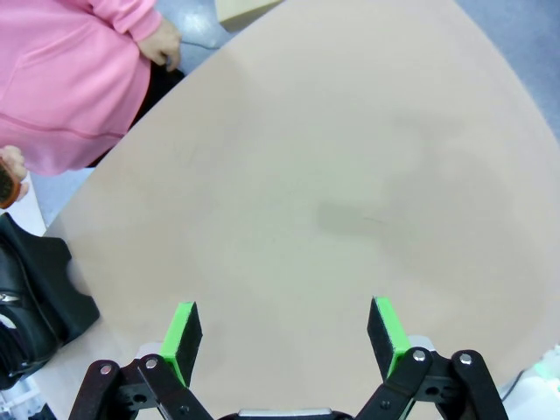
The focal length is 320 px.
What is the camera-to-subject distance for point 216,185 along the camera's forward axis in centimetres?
40.4

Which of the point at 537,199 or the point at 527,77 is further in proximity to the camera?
the point at 527,77

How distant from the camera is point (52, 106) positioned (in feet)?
1.204

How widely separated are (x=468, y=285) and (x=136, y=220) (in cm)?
46.2

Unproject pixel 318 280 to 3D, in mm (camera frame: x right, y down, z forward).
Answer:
(45, 77, 375)

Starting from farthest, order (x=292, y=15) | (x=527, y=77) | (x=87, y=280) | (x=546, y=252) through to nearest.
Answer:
1. (x=527, y=77)
2. (x=87, y=280)
3. (x=292, y=15)
4. (x=546, y=252)

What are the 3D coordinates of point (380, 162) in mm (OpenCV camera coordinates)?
(114, -62, 348)

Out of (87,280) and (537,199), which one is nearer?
(537,199)

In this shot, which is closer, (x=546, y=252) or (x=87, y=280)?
(x=546, y=252)

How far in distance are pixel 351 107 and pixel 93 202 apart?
0.428 m

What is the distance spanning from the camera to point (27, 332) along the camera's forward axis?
363 mm

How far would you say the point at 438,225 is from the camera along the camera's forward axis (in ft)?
1.091

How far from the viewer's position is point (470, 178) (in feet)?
1.047

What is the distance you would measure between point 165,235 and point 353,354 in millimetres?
300

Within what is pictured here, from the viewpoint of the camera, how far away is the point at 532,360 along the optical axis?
0.297 m

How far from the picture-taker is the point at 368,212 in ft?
1.162

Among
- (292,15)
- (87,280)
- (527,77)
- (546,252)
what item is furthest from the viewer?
(527,77)

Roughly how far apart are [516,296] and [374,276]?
7.50 inches

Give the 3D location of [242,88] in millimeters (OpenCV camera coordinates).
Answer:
(-48, -166, 388)

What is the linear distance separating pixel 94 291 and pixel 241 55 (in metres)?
0.454

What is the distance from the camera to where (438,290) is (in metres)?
0.335

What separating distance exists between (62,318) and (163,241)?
0.238m

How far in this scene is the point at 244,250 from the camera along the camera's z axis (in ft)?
1.307
